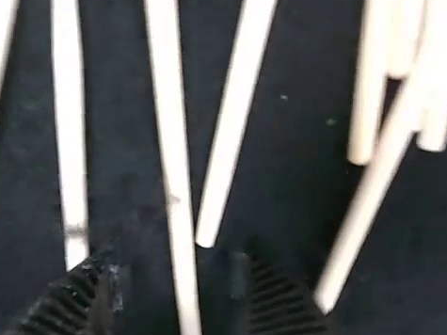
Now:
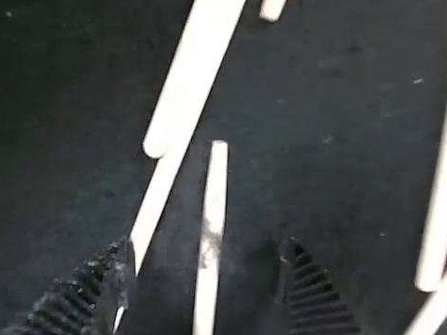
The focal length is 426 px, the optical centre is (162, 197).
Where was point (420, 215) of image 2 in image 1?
[342, 82]
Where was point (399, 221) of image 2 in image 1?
[316, 91]
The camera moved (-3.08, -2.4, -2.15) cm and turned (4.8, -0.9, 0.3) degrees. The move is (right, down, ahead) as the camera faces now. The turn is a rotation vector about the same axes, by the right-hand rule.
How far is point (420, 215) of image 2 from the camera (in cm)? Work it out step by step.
Match in image 1: (342, 82)
Lens distortion: small
Without the rotation = (342, 82) rotated by (-4.8, 0.9, -0.3) degrees = (346, 118)
Disparity in y = 118 − 215 = -97 px
Pixels from centre = 118 − 197 = -79 px
Depth = (focal length × move down − pixels from centre × move ahead) / disparity = (426 × (-2.4) − (-79) × (-2.15)) / (-97) = (-1022.4 − 169.85) / (-97) = -1192.25 / (-97) = 12.3 cm
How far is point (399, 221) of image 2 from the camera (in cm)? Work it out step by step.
Match in image 1: (316, 91)
Lens distortion: small
Without the rotation = (316, 91) rotated by (-4.8, 0.9, -0.3) degrees = (320, 127)
Disparity in y = 127 − 221 = -94 px
Pixels from centre = 127 − 197 = -70 px
Depth = (focal length × move down − pixels from centre × move ahead) / disparity = (426 × (-2.4) − (-70) × (-2.15)) / (-94) = (-1022.4 − 150.5) / (-94) = -1172.9 / (-94) = 12.5 cm
